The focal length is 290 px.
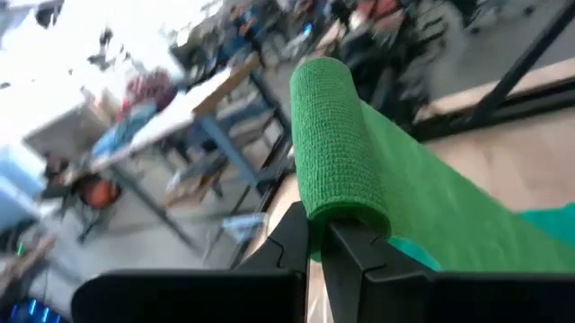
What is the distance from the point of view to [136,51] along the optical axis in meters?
4.10

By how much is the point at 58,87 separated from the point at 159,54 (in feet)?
4.51

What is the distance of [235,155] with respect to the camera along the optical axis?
5.360 ft

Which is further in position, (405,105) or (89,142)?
(89,142)

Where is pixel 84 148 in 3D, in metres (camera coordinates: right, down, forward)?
(-3.037, -0.227, 4.265)

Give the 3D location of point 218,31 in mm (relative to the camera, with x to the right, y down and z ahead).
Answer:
(-1101, -2063, 4522)

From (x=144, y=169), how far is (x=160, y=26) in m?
2.11

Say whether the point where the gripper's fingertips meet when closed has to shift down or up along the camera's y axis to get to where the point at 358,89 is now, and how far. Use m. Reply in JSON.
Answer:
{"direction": "up", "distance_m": 0.149}

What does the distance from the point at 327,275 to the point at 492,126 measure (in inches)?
25.11

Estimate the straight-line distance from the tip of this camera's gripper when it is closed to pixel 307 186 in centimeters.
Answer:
1.2

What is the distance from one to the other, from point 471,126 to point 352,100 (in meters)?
0.58

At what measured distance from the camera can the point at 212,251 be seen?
2.38m

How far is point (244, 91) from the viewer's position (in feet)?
7.48

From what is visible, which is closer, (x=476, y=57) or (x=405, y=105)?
(x=405, y=105)

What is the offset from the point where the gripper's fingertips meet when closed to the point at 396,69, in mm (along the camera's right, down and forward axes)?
(189, -194, 428)

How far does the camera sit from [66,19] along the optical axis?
3.63m

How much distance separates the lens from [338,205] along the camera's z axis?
9.3 centimetres

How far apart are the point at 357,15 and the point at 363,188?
235.1 centimetres

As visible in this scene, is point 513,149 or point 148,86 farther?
point 148,86

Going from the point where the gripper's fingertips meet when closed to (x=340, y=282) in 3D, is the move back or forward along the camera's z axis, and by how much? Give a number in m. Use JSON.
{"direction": "back", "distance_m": 0.032}

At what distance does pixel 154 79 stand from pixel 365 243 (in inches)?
189.86

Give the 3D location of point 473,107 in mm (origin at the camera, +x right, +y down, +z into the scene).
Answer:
(395, -121, 617)

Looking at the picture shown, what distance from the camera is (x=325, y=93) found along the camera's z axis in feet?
0.45

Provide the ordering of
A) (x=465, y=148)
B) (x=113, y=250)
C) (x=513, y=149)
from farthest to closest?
(x=113, y=250) > (x=465, y=148) > (x=513, y=149)

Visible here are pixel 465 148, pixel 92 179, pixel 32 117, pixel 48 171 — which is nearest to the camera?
pixel 465 148

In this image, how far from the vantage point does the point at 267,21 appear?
4.66 meters

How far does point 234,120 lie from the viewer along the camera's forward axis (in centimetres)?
224.7
